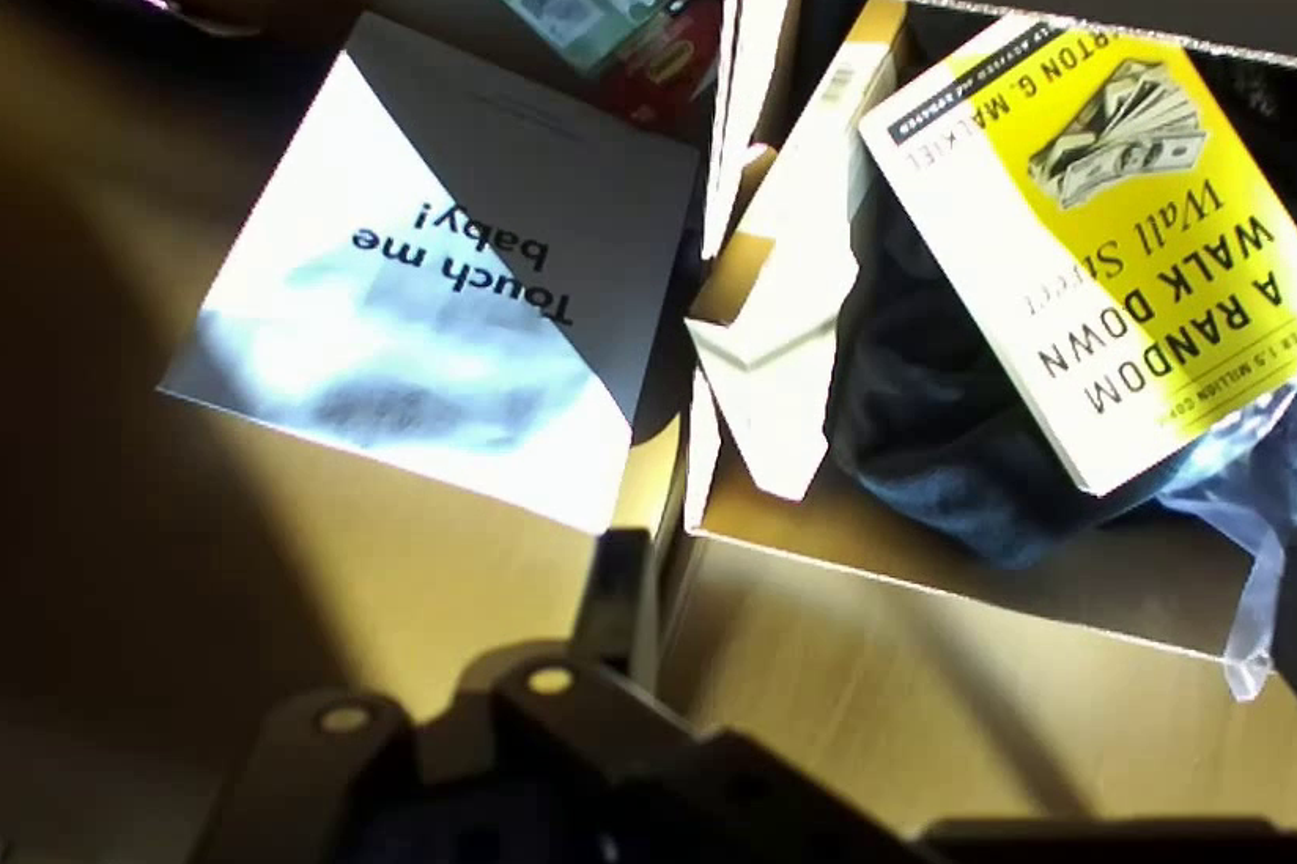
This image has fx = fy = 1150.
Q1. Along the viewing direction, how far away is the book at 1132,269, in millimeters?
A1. roughly 534 millimeters

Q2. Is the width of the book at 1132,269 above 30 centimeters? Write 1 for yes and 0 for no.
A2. 0

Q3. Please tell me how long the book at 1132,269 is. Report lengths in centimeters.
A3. roughly 21.0 centimeters

